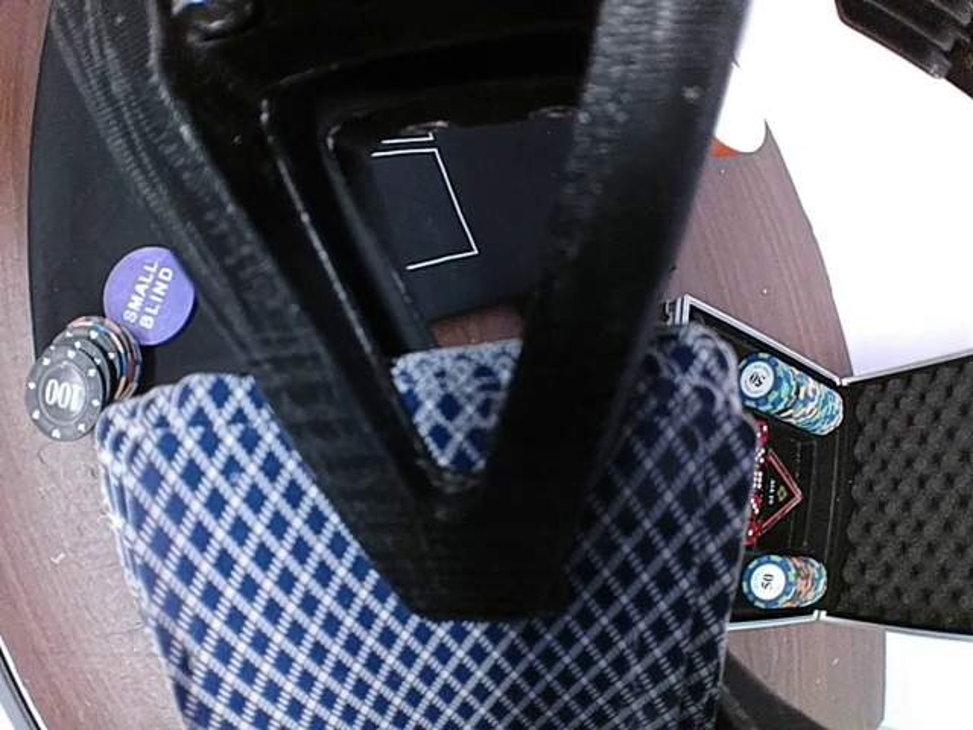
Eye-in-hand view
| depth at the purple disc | 20 centimeters |
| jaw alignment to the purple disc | Left 16 centimeters, up 4 centimeters |
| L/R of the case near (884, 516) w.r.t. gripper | Right |
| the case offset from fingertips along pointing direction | 18 centimeters |
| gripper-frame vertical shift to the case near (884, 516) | Down 15 centimeters |
